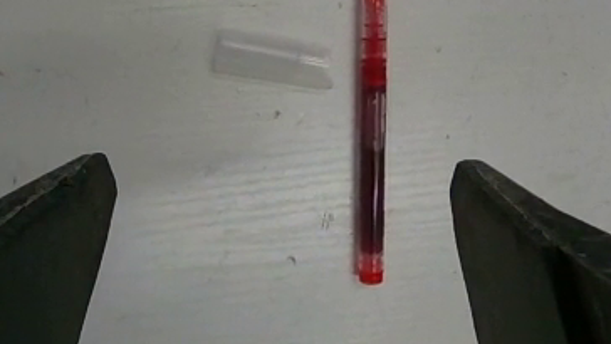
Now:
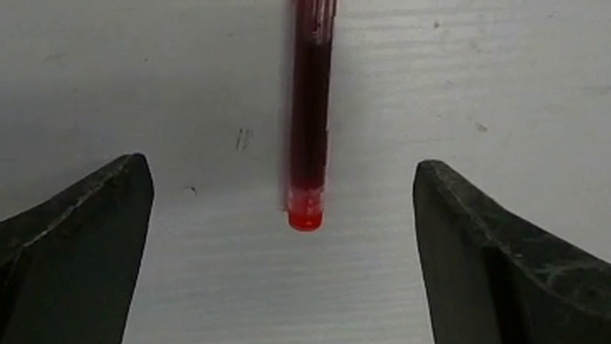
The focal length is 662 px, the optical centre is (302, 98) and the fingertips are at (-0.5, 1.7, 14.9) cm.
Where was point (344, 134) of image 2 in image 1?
[394, 214]
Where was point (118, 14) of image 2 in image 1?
[248, 137]
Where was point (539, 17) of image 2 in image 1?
[512, 130]
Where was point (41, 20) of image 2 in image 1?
[200, 143]
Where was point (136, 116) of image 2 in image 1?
[255, 206]
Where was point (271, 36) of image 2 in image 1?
[343, 149]
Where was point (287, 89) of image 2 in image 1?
[356, 184]
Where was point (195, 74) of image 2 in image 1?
[295, 176]
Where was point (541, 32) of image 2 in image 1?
[515, 140]
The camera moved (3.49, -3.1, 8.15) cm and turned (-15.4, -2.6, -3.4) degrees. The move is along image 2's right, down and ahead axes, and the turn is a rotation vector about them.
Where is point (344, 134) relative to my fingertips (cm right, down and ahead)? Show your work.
In image 1: (394, 214)
Lens distortion: small
Corrected for the turn = (394, 214) rotated by (15.4, 2.6, 3.4) degrees = (422, 41)
Parallax in y = 41 - 134 = -93 px
Pixels from centre = 41 - 98 = -57 px
Depth = (focal length × move down - pixels from centre × move ahead) / parallax = (662 × (-3.1) - (-57) × 8.15) / (-93) = (-2052.2 - (-464.55)) / (-93) = -1587.65 / (-93) = 17.1 cm
Right of the camera = (x - centre x) × depth / focal length = (344 - 302) × 17.1 / 662 = 1.1 cm
Down from the camera = (y - centre y) × depth / focal length = (134 - 98) × 17.1 / 662 = 0.9 cm
From the fingertips = (right, down, depth) - fingertips = (1.1, 0.9, 17.1) - (-0.5, 1.7, 14.9) = (1.6, -0.8, 2.2) cm
Between the fingers? no
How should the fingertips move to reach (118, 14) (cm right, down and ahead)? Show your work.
In image 1: (248, 137)
Lens distortion: small
Corrected for the turn = (248, 137) rotated by (15.4, 2.6, 3.4) degrees = (281, -45)
Parallax in x = 281 - 118 = 163 px
Pixels from centre = 281 - 302 = -21 px
Depth = (focal length × move right - pixels from centre × move ahead) / parallax = (662 × 3.49 - (-21) × 8.15) / 163 = (2310.38 - (-171.15)) / 163 = 2481.53 / 163 = 15.2 cm
Right of the camera = (x - centre x) × depth / focal length = (118 - 302) × 15.2 / 662 = -4.2 cm
Down from the camera = (y - centre y) × depth / focal length = (14 - 98) × 15.2 / 662 = -1.9 cm
From the fingertips = (right, down, depth) - fingertips = (-4.2, -1.9, 15.2) - (-0.5, 1.7, 14.9) = (-3.7, -3.6, 0.3) cm
Between the fingers? no
